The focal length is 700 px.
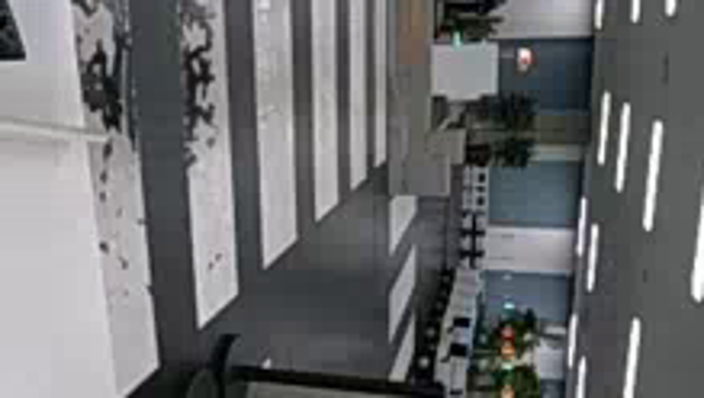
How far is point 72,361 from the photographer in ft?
1.76

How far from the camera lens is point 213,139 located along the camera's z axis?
8.646ft

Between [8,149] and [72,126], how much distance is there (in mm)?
64

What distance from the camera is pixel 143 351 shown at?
2147mm

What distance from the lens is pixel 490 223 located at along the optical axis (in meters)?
14.41

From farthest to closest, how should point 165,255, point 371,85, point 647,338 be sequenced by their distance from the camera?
point 647,338 → point 371,85 → point 165,255

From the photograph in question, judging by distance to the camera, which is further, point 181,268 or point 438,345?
point 438,345

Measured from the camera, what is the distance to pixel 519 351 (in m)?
10.74

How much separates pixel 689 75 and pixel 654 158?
147.4 centimetres

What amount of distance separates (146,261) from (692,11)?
21.479 feet

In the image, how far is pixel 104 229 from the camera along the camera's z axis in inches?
75.15

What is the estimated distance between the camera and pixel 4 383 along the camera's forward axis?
0.46 meters

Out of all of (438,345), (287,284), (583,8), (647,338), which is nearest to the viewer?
(287,284)

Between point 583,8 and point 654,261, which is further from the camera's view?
point 583,8

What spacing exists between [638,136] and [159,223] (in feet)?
27.46

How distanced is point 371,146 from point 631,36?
19.819 ft

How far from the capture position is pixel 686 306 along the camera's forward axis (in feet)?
21.50

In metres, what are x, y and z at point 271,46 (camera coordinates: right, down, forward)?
(-0.382, -0.707, 3.265)

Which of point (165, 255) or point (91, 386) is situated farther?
point (165, 255)

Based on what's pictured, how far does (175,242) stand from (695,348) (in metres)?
5.19

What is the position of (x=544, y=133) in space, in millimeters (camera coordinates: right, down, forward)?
(3646, -1246, 14021)

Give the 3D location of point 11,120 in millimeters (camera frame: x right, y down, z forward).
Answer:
(-222, -52, 434)

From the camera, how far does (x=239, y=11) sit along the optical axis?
2864 mm
